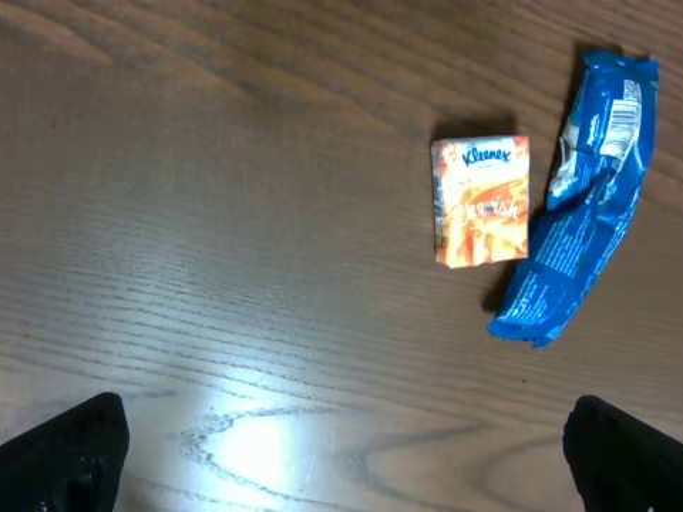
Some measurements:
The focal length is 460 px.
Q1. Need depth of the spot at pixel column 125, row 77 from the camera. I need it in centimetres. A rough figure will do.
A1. 24 centimetres

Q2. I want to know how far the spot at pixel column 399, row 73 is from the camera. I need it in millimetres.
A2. 269 millimetres

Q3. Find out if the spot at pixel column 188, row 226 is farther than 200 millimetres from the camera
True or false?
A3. true

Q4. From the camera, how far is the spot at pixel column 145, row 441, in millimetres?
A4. 289 millimetres

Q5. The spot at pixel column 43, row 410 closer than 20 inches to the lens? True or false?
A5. true

